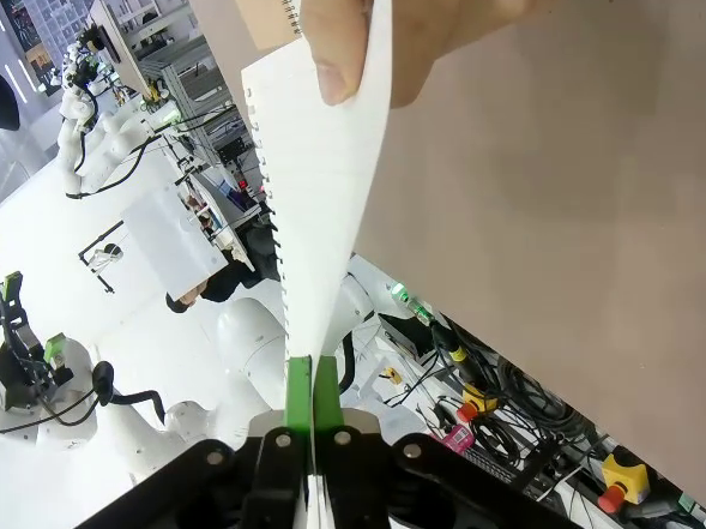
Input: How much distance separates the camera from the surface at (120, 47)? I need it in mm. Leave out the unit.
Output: 1647
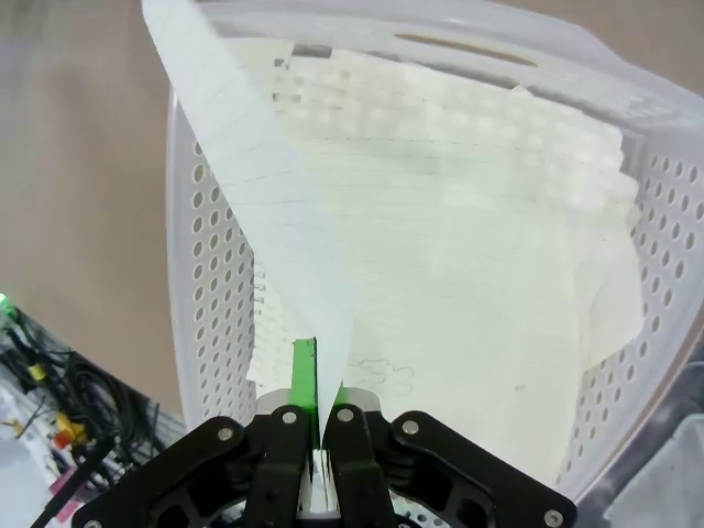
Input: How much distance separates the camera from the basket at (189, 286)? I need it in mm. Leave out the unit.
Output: 178
